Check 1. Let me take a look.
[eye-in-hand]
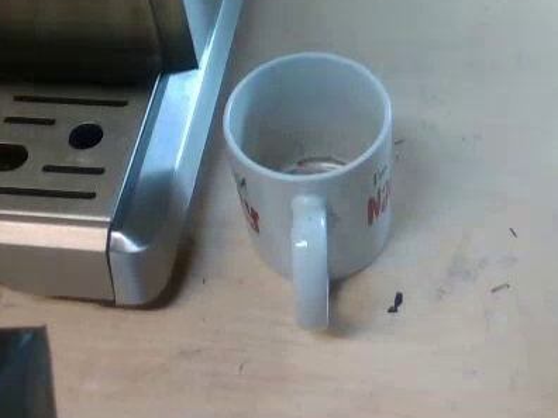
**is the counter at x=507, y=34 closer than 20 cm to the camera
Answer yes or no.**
no

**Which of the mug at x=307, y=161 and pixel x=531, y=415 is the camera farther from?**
the mug at x=307, y=161

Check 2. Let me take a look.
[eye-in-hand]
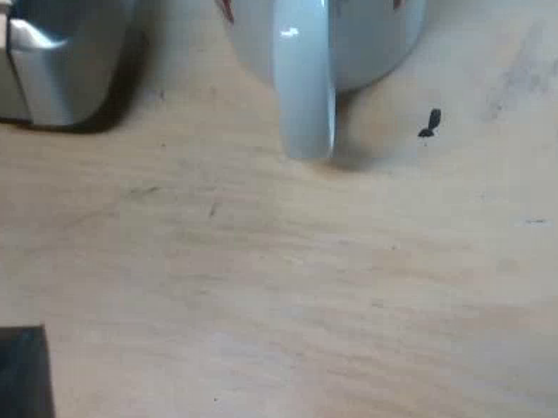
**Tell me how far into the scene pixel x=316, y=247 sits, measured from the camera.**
30 cm

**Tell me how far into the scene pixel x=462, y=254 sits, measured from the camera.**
30 cm

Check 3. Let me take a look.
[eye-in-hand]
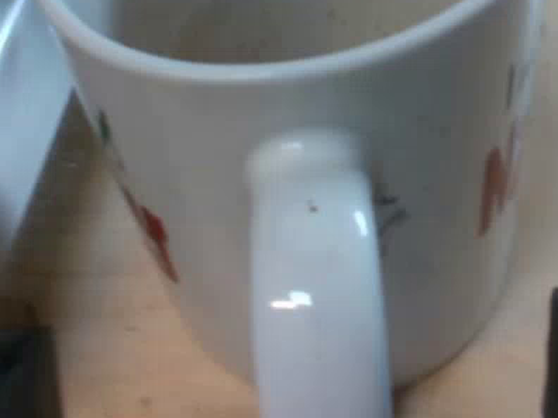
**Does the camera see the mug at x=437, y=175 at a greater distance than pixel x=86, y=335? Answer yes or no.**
no

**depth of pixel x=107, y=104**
13 cm

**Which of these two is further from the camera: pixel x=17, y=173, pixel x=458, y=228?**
pixel x=17, y=173

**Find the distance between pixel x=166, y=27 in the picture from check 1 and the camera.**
47 cm

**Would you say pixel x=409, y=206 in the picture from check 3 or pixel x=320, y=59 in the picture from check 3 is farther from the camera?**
pixel x=409, y=206 in the picture from check 3

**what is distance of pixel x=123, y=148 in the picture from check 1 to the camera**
46 cm

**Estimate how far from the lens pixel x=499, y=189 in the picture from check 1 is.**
49 cm

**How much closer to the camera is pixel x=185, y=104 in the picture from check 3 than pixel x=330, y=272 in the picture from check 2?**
18 cm

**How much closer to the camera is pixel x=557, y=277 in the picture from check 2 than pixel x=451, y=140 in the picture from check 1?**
23 cm

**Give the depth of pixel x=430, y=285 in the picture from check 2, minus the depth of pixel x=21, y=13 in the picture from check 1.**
-18 cm

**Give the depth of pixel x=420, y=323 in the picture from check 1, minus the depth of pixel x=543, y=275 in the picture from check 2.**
16 cm

